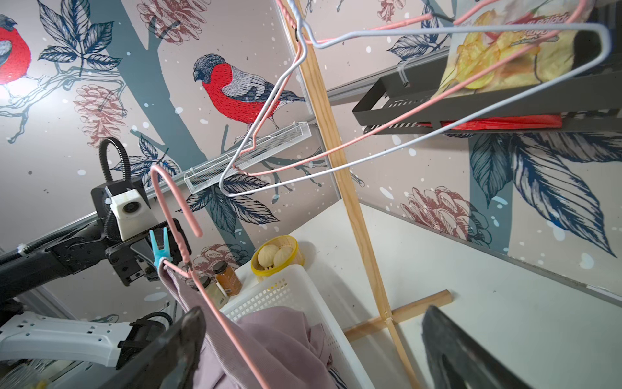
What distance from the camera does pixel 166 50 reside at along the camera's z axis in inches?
26.32

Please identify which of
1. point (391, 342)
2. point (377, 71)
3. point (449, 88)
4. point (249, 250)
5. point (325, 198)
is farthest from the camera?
point (325, 198)

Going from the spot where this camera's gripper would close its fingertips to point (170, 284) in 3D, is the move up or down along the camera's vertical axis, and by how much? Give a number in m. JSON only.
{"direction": "down", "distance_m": 0.063}

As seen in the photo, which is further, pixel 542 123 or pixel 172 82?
pixel 172 82

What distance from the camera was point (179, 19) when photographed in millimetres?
666

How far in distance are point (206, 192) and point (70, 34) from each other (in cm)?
51.1

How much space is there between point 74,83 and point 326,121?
0.748m

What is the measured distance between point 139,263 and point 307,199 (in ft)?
2.302

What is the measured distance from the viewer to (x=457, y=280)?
1.585ft

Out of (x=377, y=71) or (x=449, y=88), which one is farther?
(x=377, y=71)

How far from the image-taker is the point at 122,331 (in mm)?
472

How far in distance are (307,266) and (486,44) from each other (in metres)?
0.624

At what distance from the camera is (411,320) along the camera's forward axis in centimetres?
44.5

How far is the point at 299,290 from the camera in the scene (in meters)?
0.525

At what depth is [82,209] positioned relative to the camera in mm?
653

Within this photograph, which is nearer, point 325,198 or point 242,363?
point 242,363

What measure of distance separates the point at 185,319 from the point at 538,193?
24.08 inches

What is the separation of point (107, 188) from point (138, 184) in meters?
0.036

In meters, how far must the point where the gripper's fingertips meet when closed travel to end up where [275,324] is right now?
0.370

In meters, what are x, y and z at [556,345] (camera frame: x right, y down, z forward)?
(0.381, 0.223, 0.339)

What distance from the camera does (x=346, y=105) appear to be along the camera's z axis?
774 mm

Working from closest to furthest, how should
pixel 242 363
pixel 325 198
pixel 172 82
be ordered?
pixel 242 363 < pixel 172 82 < pixel 325 198

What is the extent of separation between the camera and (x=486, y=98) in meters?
0.273

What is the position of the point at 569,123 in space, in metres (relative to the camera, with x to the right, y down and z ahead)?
(0.280, -0.070, 0.236)

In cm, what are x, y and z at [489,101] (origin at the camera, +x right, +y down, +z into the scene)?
(22.0, -10.5, 27.0)

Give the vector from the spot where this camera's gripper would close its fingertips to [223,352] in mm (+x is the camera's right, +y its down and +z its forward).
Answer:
(-95, 108, 136)

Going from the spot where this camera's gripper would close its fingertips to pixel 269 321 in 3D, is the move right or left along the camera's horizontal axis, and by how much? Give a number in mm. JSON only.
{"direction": "left", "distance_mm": 82}
